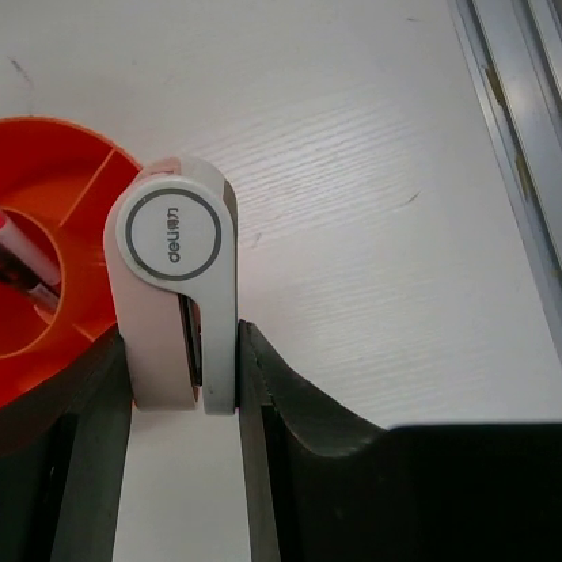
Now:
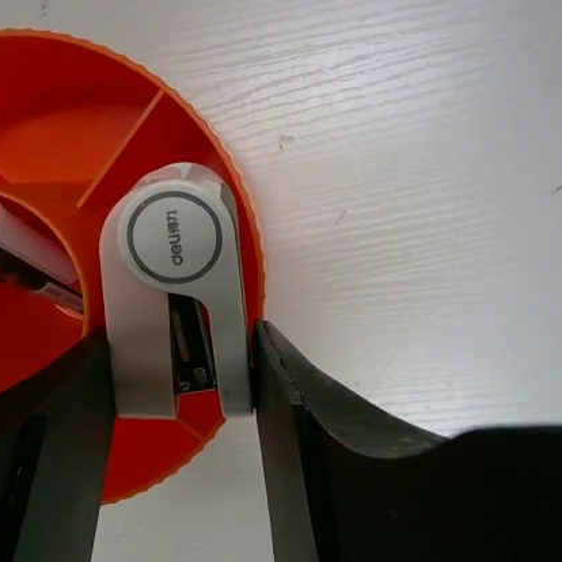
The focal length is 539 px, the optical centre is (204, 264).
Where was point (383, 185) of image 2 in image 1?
[284, 212]
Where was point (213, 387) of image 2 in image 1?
moved
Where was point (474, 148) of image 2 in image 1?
[345, 179]
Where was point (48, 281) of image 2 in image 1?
[39, 282]
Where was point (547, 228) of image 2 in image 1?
[408, 230]
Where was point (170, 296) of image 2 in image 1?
moved
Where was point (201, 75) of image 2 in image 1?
[145, 148]
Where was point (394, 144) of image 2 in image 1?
[288, 182]
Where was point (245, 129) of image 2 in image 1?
hidden
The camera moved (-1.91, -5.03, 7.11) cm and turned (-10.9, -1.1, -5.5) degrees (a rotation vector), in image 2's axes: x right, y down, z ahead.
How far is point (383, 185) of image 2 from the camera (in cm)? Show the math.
Same point in image 1: (284, 212)
Lens distortion: small
With the camera's turn undone = (284, 212) rotated by (10.9, 1.1, 5.5) degrees = (308, 114)
Parallax in x = 308 − 383 = -75 px
Pixels from centre = 308 − 204 = 104 px
Depth = (focal length × move right − pixels from centre × move ahead) ÷ parallax = (539 × (-1.91) − 104 × 7.11) ÷ (-75) = (-1029.49 − 739.44) ÷ (-75) = -1768.93 ÷ (-75) = 23.6 cm
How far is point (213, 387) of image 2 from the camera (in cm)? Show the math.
Same point in image 1: it moved, so can't triangulate
Depth by eye ≈ 13.8 cm
